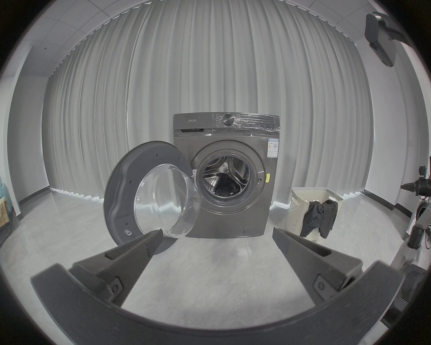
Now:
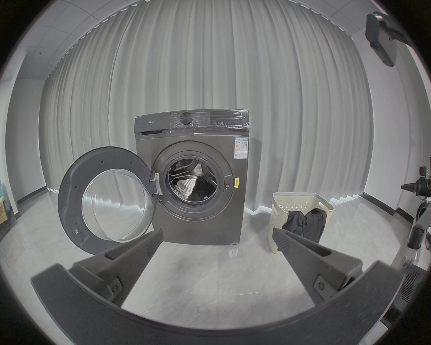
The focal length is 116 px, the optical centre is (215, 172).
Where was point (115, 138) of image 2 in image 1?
[134, 136]
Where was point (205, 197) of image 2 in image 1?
[232, 193]
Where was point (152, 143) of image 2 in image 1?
[189, 140]
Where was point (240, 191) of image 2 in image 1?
[270, 186]
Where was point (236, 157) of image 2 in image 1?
[268, 156]
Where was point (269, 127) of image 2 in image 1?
[285, 129]
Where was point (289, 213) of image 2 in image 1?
[310, 203]
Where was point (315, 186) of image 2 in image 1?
[322, 183]
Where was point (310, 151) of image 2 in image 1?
[318, 151]
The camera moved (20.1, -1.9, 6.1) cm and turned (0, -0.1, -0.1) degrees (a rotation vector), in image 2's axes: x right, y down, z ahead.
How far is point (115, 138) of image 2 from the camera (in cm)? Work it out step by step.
Match in image 1: (134, 136)
Lens distortion: too large to triangulate
Estimated depth ≈ 90.1 cm
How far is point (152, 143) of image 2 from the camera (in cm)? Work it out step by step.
Match in image 1: (189, 140)
Lens distortion: too large to triangulate
Estimated depth ≈ 54.2 cm
